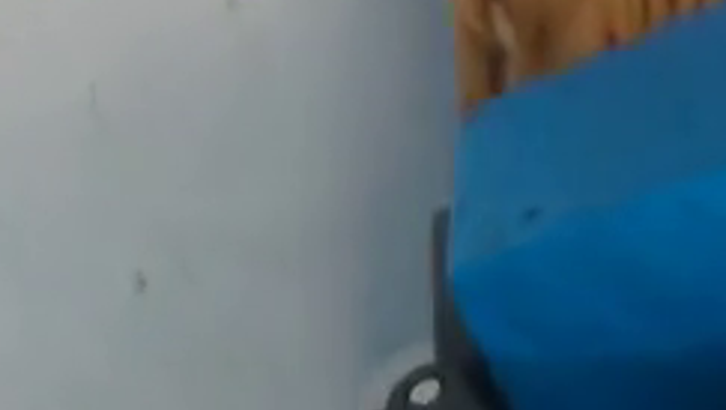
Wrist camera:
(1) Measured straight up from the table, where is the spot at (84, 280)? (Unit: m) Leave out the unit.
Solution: 0.000
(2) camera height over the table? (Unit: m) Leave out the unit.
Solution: 0.350
